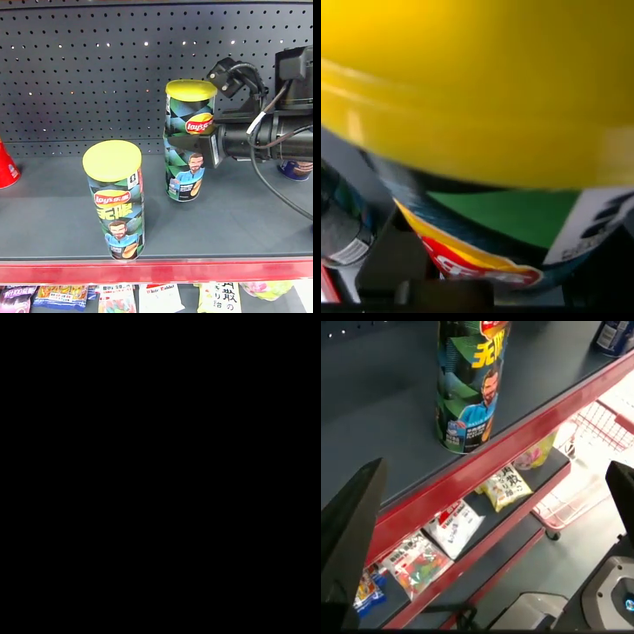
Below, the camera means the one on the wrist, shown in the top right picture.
Measured point to point, the surface at (330, 180) and the surface at (356, 264) are 9.7 cm apart.
Depth comparison of the surface at (356, 264) and the surface at (373, 180): the farther is the surface at (373, 180).
Checking the surface at (330, 180) against the surface at (353, 209), the one with less depth is the surface at (330, 180).
Measured from the camera, the surface at (339, 296) is 24.2 cm away.
In the real scene, the surface at (373, 180) and the surface at (339, 296) are separated by 11.2 cm, point to point.
